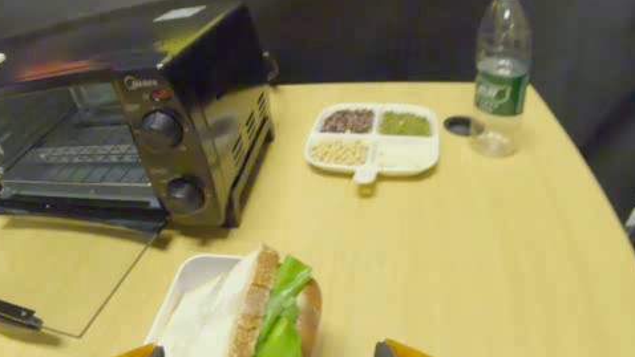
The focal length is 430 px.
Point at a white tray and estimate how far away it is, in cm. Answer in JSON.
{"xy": [397, 154], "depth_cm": 45.3}
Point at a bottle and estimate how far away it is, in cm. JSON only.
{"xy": [504, 32], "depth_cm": 35.4}
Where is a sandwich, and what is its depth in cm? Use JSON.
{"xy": [238, 337], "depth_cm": 19.5}
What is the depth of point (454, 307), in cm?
28.8
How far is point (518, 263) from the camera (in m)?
0.305
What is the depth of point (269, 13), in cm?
68.5
